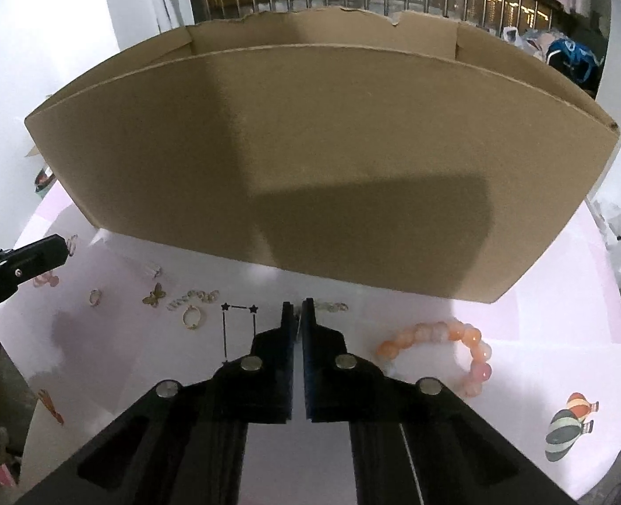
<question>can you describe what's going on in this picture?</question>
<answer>a black gripper reaches over a pale table with a brown cardboard box at the back. small jewelry pieces are scattered in front of the box, including rings, a butterfly-shaped piece and a bracelet of orange and pink beads. two striped hot air balloon shapes show near the right edge.</answer>
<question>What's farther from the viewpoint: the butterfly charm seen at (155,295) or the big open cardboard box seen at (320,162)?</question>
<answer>the butterfly charm</answer>
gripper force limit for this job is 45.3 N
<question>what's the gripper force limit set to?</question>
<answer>45.3 N</answer>
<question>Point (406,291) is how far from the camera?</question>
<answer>13.9 cm from the camera.</answer>
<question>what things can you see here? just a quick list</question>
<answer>cardboard box, beaded bracelet, small jewelry pieces, black gripper</answer>
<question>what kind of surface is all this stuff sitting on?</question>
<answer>it's on a pale white and pinkish tabletop.</answer>
